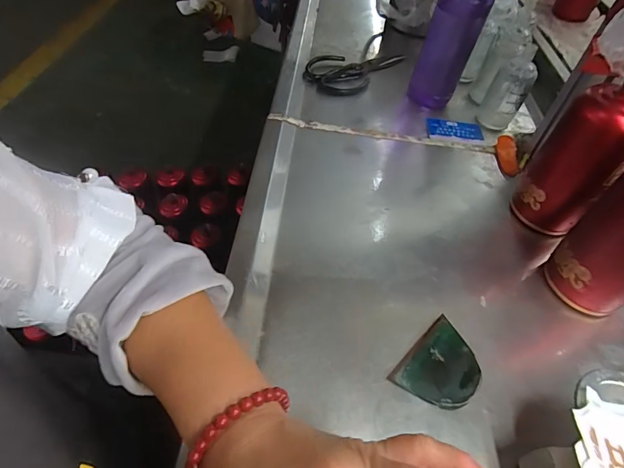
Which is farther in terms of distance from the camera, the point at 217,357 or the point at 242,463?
the point at 217,357

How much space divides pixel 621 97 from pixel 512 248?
206 millimetres

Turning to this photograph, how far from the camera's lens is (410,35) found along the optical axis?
0.799m

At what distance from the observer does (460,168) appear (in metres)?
0.570

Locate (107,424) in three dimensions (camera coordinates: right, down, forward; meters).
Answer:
(-0.131, 0.120, 0.260)

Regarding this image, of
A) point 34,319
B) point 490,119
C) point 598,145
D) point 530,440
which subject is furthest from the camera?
point 490,119

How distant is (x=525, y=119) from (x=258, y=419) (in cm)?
63.4

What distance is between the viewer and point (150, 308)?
260mm

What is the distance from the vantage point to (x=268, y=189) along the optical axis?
46.0 centimetres

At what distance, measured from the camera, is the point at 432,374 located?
0.352 m

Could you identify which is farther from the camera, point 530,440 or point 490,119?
point 490,119

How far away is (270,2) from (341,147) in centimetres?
98.2

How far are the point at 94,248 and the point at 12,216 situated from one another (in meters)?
0.067

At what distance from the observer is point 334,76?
650mm

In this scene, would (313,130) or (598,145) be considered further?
(313,130)

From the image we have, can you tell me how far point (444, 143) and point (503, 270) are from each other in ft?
0.638

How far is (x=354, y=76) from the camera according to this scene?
66.0cm

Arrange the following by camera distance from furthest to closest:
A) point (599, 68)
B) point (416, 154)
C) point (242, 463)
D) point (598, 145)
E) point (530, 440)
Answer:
point (416, 154)
point (599, 68)
point (598, 145)
point (530, 440)
point (242, 463)

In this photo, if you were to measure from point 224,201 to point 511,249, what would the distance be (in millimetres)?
670

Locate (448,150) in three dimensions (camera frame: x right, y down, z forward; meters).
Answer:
(0.200, -0.124, 0.575)

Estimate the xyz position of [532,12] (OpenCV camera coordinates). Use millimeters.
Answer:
(389, -391, 678)

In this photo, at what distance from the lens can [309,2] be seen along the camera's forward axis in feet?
2.638

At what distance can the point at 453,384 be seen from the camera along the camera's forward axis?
34.6 centimetres
